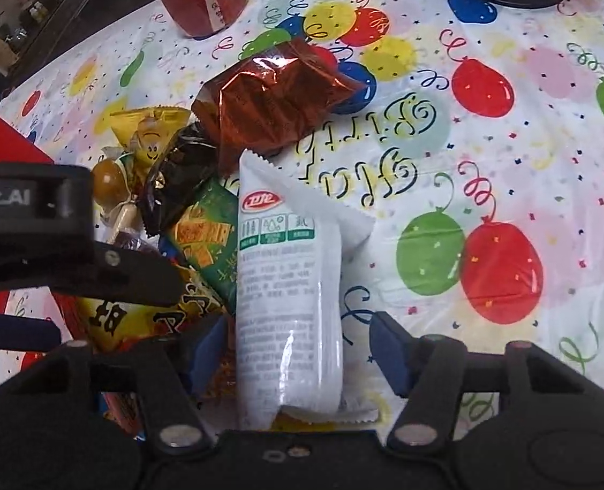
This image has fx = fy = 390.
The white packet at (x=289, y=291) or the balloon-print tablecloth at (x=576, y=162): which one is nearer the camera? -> The white packet
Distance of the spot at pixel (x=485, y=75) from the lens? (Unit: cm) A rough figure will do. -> 22 centimeters
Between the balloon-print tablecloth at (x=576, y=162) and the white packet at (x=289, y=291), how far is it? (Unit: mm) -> 167 millimeters
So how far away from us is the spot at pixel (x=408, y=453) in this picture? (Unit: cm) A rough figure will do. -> 5 centimeters
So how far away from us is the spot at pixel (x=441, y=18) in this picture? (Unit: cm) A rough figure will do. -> 25 centimeters
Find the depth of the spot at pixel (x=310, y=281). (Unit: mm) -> 142 millimeters
